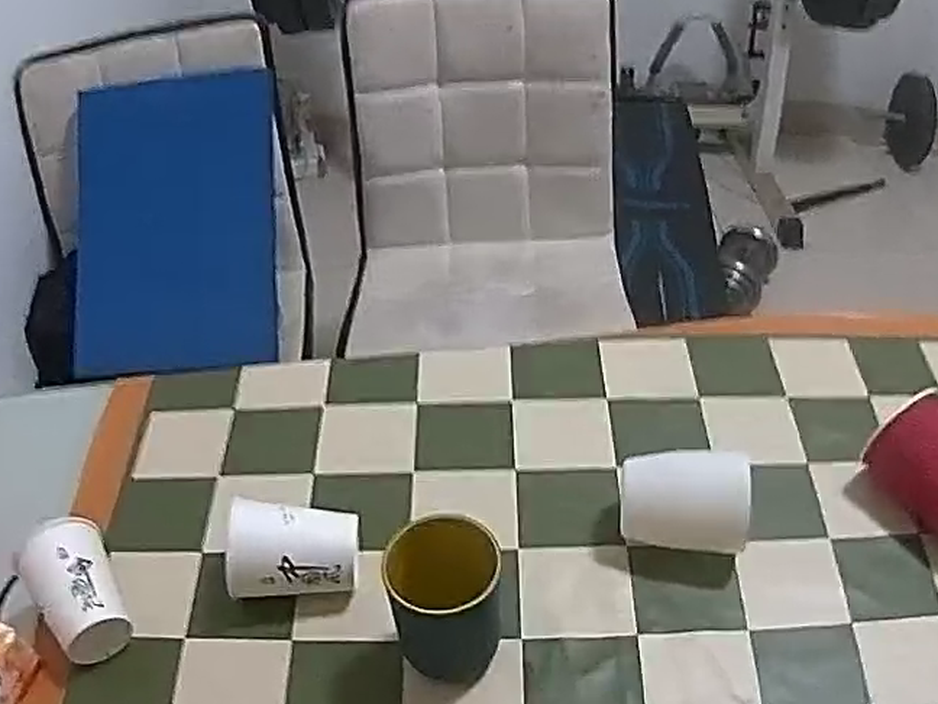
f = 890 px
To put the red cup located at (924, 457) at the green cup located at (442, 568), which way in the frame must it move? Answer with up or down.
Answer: Down
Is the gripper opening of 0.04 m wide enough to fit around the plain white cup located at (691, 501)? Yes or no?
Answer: No
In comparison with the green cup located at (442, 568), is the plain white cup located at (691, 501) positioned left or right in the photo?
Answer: Right
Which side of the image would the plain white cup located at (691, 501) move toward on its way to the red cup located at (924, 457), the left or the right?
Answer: Right
